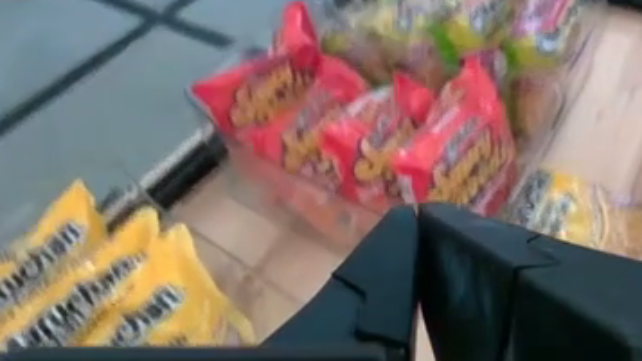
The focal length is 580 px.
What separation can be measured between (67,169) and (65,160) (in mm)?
42

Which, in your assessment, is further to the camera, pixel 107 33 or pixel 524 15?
pixel 107 33

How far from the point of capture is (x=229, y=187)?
526mm

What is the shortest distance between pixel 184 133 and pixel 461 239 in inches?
67.62

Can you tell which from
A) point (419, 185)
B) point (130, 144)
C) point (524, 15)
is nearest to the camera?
point (419, 185)

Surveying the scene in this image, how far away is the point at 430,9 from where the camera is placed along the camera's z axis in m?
0.55

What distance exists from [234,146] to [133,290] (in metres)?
0.16

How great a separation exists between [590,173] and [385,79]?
0.21 metres

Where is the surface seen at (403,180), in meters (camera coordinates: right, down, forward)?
(0.055, -0.001, 0.385)

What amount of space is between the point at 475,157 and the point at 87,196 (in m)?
0.26

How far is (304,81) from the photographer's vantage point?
498 millimetres

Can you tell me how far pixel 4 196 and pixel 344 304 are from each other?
1783mm

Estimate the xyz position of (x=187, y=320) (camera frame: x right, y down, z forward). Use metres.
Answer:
(-0.073, 0.077, 0.337)

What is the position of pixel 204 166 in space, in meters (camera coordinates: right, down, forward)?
(-0.104, -0.014, 0.534)

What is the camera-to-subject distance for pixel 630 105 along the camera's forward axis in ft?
1.84

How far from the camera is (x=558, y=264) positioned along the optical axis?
0.216ft

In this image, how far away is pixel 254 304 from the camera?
44.4 cm

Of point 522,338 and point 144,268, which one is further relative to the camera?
point 144,268

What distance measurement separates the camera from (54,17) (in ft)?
7.32

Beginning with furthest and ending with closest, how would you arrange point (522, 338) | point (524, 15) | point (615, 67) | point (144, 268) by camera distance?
point (615, 67)
point (524, 15)
point (144, 268)
point (522, 338)

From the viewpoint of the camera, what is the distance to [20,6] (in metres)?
2.29

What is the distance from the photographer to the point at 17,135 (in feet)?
5.90

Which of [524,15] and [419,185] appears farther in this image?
[524,15]
